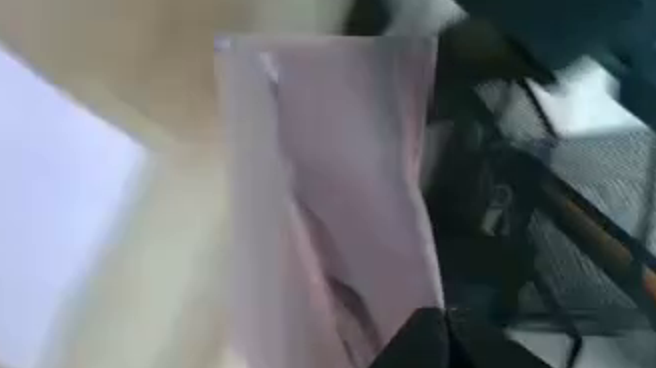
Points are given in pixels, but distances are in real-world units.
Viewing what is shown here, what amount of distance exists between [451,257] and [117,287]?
0.198m

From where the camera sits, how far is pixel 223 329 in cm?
23.8

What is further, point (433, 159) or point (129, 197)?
point (433, 159)

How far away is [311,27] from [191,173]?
9.1 cm

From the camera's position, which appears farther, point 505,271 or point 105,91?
point 505,271

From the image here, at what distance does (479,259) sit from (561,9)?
219mm

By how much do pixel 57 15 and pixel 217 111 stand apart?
0.063 metres

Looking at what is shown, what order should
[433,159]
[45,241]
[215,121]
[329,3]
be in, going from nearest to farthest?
[45,241], [215,121], [329,3], [433,159]

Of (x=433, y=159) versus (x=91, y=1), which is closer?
(x=91, y=1)

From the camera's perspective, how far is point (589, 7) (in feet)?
0.501

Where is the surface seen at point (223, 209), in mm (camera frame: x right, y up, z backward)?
(-38, -9, -241)

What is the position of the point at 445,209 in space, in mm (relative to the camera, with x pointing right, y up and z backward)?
(64, -14, -351)

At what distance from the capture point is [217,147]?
0.241m

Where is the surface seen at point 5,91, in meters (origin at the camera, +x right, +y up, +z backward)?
(-0.088, 0.025, -0.185)

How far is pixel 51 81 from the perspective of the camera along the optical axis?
195 millimetres

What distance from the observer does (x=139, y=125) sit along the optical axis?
0.711 feet

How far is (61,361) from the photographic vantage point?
19.2 centimetres

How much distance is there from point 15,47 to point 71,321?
7.9cm

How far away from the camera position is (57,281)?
0.193 metres

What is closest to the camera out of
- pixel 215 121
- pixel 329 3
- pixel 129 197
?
pixel 129 197

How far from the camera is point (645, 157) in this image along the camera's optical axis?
0.370m

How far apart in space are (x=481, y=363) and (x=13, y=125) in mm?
155

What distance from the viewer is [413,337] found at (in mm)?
89
